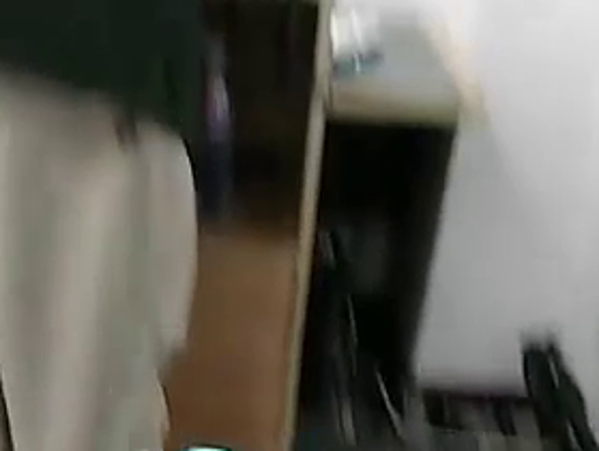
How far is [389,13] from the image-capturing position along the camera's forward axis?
1.66 meters

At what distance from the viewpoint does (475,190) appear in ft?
5.50

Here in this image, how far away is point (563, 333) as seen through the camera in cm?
164.7

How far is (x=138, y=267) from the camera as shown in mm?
827

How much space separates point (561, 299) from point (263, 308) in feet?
1.99

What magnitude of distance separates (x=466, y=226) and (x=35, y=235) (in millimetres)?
1030

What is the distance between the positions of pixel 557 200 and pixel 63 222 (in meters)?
0.99

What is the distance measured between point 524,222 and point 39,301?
1.04 meters

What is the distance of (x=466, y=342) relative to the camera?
1.77 meters

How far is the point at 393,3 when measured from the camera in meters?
1.66

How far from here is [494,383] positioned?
1780 millimetres

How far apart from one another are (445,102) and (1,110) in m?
0.87

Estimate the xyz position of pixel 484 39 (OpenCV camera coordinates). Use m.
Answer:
(0.304, -0.305, 1.691)

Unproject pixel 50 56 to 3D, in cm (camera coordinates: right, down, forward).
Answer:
(-18.2, -12.3, 71.6)

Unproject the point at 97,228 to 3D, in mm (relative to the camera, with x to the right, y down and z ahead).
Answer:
(-167, 2, 800)

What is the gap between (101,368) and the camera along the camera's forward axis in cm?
84.9

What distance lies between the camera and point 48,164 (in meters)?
0.77
